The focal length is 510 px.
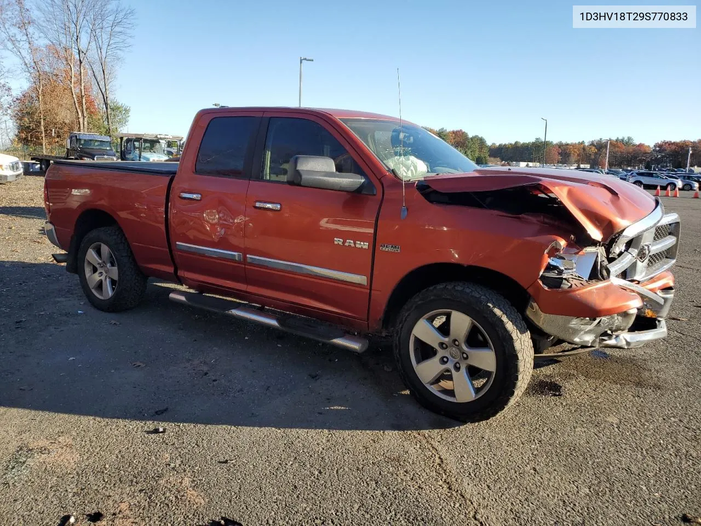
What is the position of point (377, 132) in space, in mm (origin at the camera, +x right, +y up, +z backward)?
(209, 1027, -4016)

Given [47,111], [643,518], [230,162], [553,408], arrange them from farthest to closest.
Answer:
[47,111] > [230,162] > [553,408] > [643,518]

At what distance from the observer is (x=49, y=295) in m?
5.79

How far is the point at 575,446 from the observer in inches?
119

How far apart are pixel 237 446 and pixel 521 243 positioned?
2013mm

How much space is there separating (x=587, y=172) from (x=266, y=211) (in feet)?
8.55

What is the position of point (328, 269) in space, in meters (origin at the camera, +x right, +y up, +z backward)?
(-0.16, -0.05, -3.71)

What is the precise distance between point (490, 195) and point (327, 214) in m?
1.14

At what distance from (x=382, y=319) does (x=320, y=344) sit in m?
1.12

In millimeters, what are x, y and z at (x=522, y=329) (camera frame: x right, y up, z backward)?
(1029, -394, -3051)

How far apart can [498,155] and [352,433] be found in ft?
260

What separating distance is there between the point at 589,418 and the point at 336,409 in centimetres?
166

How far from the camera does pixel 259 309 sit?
4348mm

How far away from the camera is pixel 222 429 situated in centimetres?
313

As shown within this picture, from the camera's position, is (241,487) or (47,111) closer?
(241,487)

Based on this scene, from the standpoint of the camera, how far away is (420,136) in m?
4.47

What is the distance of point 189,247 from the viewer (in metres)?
4.53

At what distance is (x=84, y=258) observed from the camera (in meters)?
5.31

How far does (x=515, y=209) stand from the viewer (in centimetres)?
310

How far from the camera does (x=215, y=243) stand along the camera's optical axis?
4355mm

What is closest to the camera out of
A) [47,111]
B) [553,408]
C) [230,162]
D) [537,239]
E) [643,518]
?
[643,518]

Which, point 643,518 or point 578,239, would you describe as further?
point 578,239
